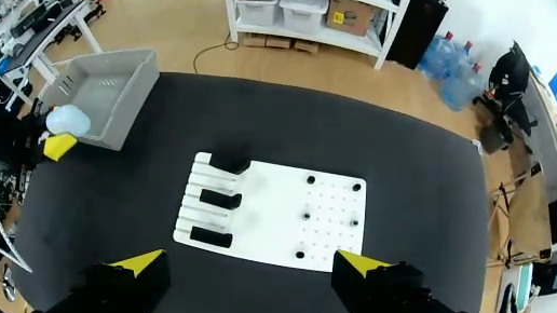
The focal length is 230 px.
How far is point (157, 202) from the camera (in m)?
0.367
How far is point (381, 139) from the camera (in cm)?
39.4
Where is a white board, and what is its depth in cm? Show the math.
Location: (287, 216)
Opposite edges: (264, 261), (280, 166)
Apparent span = sqrt((280 - 264)^2 + (261 - 166)^2) = 96 px
True span ≈ 15.5 cm
Distance from the camera = focal length * true span / apparent span = 230 * 15.5 / 96 = 37.1 cm
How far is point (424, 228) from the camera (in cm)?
32.8
